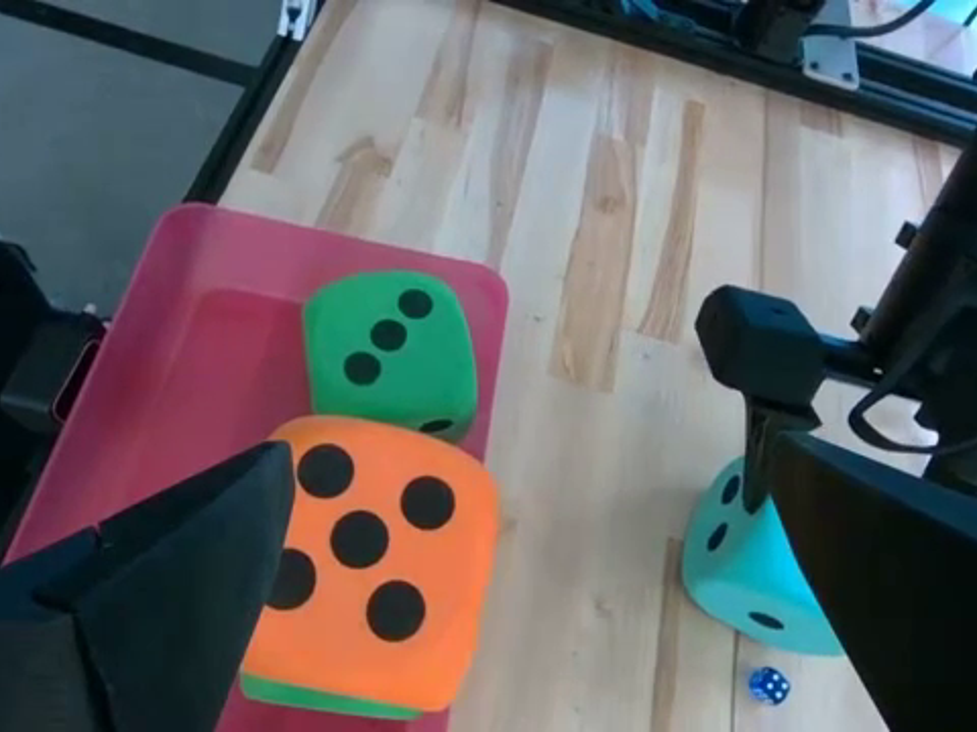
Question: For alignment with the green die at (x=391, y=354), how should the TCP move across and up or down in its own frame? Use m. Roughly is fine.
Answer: Go 0.05 m left and 0.05 m down.

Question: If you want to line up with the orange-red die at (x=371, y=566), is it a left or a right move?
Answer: Left, as far as I can tell.

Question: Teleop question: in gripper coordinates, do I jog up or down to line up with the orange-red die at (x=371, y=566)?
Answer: Move the gripper down.

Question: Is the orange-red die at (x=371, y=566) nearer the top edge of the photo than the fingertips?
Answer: No.

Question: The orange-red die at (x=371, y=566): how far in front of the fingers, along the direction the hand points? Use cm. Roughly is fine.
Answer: Around 6 cm forward.

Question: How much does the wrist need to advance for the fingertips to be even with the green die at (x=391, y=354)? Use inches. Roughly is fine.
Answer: Looks like 8 in.

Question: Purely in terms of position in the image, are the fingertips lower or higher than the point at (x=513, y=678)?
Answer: In the image, the fingertips appear higher than the point at (x=513, y=678).

